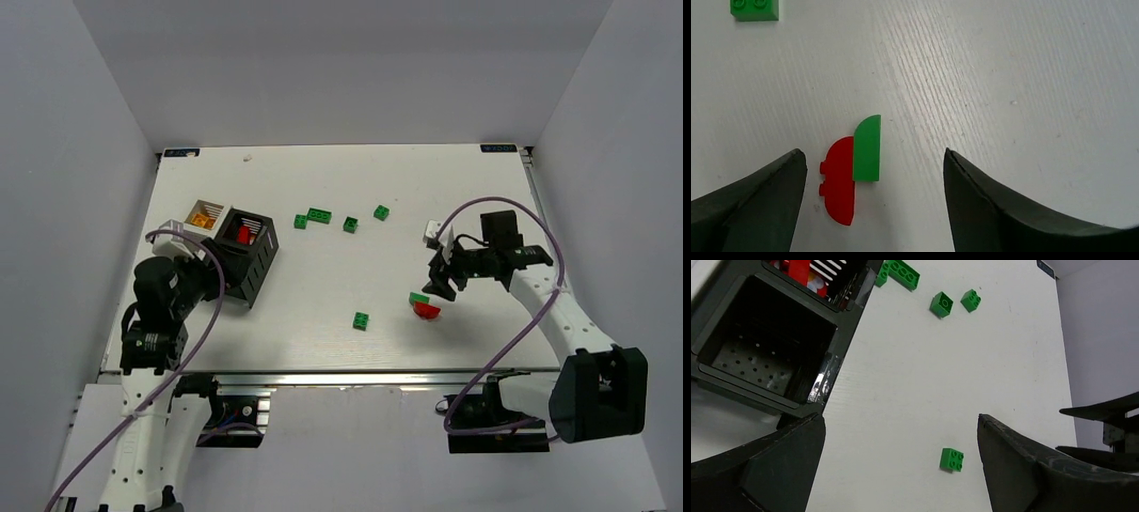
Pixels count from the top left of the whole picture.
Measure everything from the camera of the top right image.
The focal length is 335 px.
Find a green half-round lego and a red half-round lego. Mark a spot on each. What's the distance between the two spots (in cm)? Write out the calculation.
Green half-round lego: pixel (867, 148), depth: about 23.8 cm
Red half-round lego: pixel (839, 179), depth: about 23.7 cm
Difference in the image plane: about 3.0 cm
Depth difference = 23.8 - 23.7 = 0.1 cm
Straight-line distance = sqrt(difference in the image plane^2 + depth difference^2) = sqrt(3.0^2 + 0.1^2) = 3.0 cm
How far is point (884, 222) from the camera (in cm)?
26.7
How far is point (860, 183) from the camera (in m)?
0.27
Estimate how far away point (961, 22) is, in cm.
27.6
